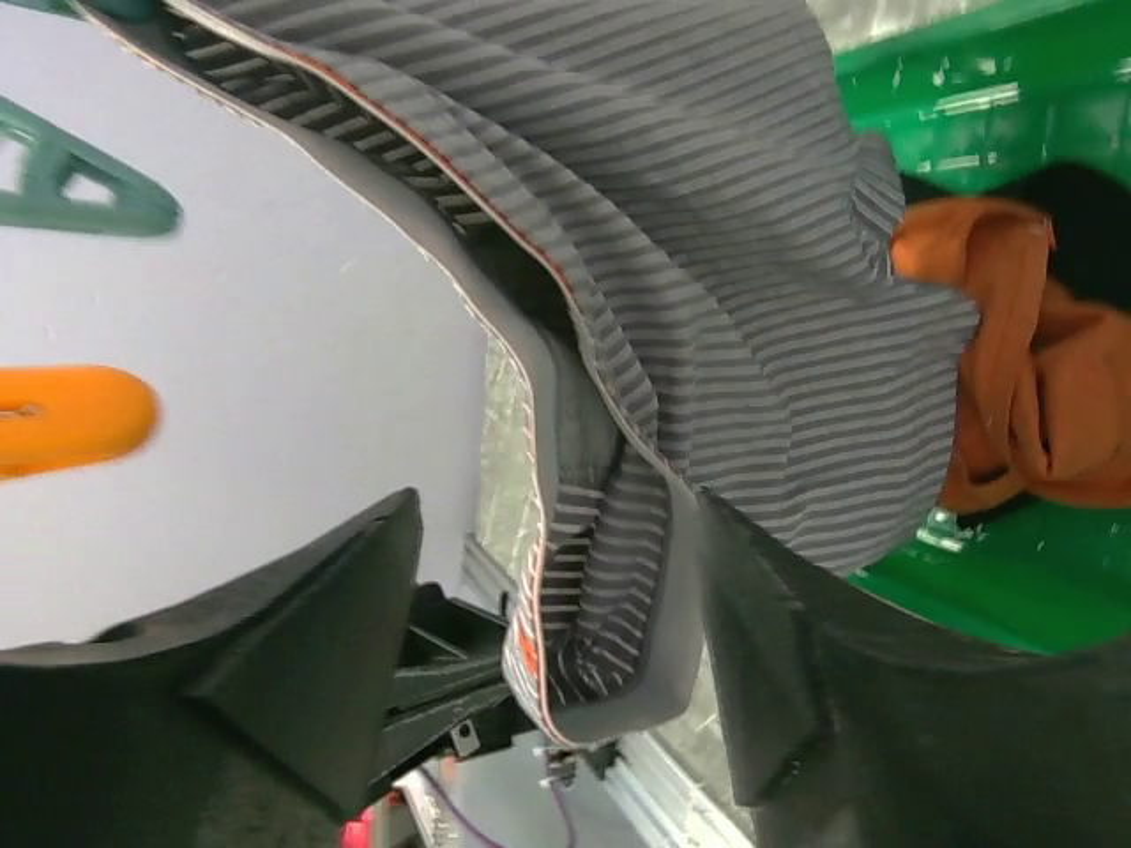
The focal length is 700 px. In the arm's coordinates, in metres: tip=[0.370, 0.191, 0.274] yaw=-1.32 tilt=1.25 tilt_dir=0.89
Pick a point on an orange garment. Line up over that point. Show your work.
Orange garment: at (1043, 424)
Going straight down, the gripper lands at: (1071, 470)
Error right in the image ≈ -0.011 m
Error up in the image ≈ 0.016 m
Image right, in the arm's axes = (cos(yaw), sin(yaw)) = (cos(-1.32), sin(-1.32)) = (0.248, -0.969)
Image up, in the arm's axes = (-sin(yaw), cos(yaw)) = (0.969, 0.248)
Move = error right × image right + error up × image up = -0.011 × (0.248, -0.969) + 0.016 × (0.969, 0.248) = (0.013, 0.015) m
Target = tip + move = (0.370, 0.191) + (0.013, 0.015) = (0.383, 0.206) m
Length of the move = √(0.013² + 0.015²) = 0.01985 m
Lined up before the move (within 0.02 m)? 0.01985 < 0.02, so yes
